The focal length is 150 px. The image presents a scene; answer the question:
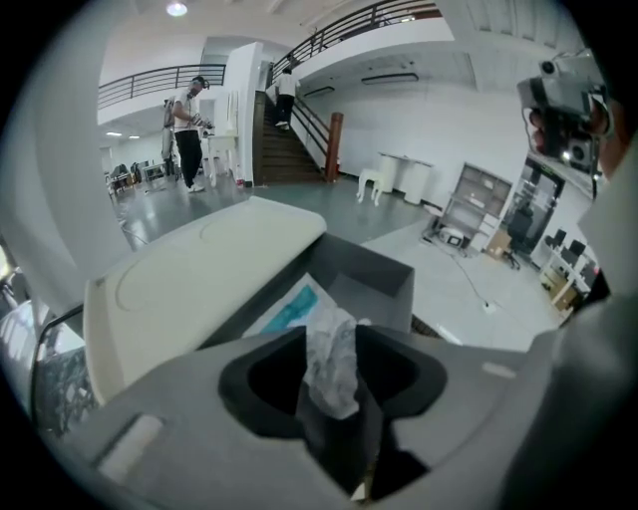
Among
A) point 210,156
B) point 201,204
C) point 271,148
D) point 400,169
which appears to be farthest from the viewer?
point 400,169

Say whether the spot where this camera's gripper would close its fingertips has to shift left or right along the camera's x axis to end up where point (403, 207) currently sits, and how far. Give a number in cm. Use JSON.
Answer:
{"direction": "right", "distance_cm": 125.6}

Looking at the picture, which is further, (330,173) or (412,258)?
(330,173)

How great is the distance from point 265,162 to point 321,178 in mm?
1147

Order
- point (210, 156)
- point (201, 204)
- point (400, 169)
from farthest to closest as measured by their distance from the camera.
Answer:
point (400, 169) → point (210, 156) → point (201, 204)

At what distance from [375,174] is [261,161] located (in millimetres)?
1583

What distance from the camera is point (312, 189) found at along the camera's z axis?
2.187 metres

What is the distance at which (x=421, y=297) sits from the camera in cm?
117.5

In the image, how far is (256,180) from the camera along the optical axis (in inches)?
76.17

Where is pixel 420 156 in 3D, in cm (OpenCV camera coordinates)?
(193.5, -200.4, 244.1)

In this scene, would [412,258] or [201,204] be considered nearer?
[201,204]

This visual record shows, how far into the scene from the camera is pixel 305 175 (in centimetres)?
259.8

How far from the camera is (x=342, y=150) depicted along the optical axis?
152.55 inches

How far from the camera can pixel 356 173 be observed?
3.838 m

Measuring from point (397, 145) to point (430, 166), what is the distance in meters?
1.063

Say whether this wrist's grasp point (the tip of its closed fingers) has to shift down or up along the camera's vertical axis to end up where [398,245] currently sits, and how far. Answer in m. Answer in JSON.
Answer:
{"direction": "up", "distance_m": 0.160}

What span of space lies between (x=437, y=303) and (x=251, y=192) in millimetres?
2377

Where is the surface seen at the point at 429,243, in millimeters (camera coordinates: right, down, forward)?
(1587, -174, 2028)

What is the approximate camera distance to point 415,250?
5.953ft

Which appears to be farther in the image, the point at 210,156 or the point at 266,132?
the point at 266,132

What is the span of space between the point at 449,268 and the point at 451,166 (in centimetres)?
203.1

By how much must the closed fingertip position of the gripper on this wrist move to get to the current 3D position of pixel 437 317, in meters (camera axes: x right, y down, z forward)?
(0.909, 0.459, 0.903)

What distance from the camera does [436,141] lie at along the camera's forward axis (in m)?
2.070

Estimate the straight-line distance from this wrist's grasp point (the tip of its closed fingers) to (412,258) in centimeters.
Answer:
185.0

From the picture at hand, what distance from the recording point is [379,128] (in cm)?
280.8

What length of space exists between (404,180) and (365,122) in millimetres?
1821

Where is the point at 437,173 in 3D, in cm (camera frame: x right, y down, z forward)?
(219.2, -159.4, 233.1)
